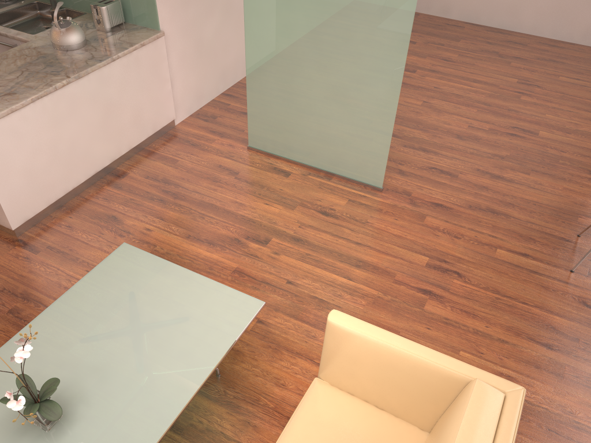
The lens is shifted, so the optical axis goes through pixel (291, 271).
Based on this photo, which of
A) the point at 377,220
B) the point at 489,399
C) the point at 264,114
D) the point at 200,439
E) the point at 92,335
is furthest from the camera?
the point at 264,114

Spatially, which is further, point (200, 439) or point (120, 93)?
point (120, 93)

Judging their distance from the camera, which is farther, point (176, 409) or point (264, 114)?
point (264, 114)

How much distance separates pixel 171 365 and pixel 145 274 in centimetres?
63

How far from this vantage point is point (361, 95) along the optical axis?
385 centimetres

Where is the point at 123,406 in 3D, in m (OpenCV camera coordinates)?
(-0.72, 0.58, 2.18)

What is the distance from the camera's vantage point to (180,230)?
3.86m

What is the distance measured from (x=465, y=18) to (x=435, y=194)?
4371 mm

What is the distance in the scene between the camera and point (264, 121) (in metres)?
4.43

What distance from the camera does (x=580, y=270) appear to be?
3.68 meters

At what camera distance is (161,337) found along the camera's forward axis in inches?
96.4

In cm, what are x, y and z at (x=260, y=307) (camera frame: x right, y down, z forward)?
(-16, 18, 260)

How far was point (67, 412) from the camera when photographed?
215 cm

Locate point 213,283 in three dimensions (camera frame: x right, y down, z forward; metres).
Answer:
(-0.42, 0.07, 2.71)

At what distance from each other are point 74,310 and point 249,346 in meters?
1.03

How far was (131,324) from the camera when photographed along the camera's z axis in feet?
8.19

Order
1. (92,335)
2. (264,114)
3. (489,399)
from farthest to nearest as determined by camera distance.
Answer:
(264,114) → (92,335) → (489,399)

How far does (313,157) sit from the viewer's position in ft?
14.5

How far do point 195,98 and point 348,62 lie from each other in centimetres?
196

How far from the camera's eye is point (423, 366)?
2.13 metres

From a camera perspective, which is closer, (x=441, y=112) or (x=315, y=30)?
(x=315, y=30)

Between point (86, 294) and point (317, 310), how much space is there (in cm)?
143

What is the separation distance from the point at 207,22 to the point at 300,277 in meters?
2.87
